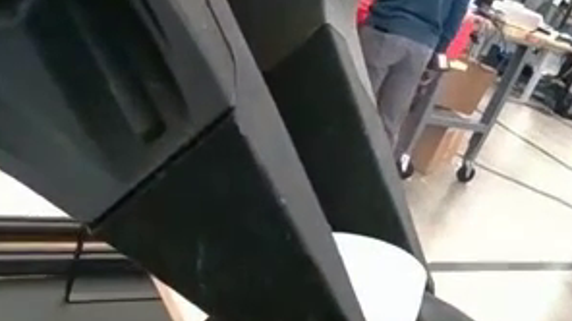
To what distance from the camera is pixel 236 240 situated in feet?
0.26

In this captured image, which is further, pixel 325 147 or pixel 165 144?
pixel 325 147

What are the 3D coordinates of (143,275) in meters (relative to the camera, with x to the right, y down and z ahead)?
(-0.144, 0.117, 0.621)

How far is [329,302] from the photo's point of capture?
0.261 feet

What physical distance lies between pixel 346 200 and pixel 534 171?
4.96 metres

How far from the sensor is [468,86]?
3.64 metres

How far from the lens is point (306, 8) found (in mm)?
120

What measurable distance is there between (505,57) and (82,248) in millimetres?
3582

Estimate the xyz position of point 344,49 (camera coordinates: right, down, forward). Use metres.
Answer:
(0.011, -0.020, 0.118)

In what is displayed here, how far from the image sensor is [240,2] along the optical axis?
0.13 meters

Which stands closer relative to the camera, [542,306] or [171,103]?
[171,103]

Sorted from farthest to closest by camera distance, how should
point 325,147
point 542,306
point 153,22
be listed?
point 542,306 > point 325,147 > point 153,22

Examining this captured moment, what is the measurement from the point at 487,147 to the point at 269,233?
4.97m

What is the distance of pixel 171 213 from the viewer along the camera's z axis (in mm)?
82

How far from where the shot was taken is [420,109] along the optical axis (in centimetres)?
357.4

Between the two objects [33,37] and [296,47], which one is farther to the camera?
[296,47]

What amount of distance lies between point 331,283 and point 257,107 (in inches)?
0.97

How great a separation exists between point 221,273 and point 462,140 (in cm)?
397.7

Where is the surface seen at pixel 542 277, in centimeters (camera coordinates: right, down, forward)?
(127.7, 58.7, 312.6)

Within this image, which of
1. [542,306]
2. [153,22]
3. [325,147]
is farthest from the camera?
[542,306]

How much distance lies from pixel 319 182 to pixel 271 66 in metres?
0.02

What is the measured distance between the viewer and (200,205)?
80mm

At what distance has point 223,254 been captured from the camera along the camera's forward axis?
0.268 feet
